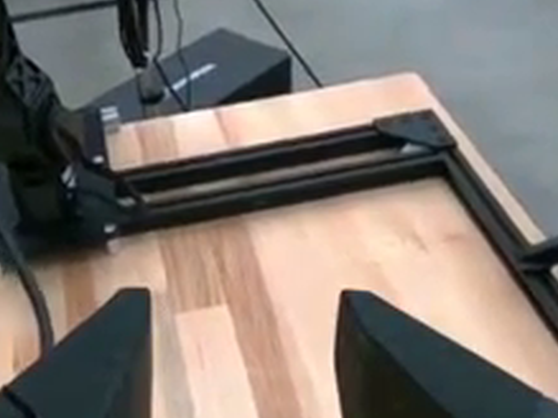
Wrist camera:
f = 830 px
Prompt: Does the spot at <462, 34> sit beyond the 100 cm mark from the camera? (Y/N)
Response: Y

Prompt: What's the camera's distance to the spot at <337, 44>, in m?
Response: 2.772 m

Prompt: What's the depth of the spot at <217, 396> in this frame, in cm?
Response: 60.4 cm

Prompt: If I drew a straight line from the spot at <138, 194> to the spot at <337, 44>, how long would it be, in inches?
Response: 82.9 in

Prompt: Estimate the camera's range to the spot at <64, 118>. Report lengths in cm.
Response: 67.9 cm

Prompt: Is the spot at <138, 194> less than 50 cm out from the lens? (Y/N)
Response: N

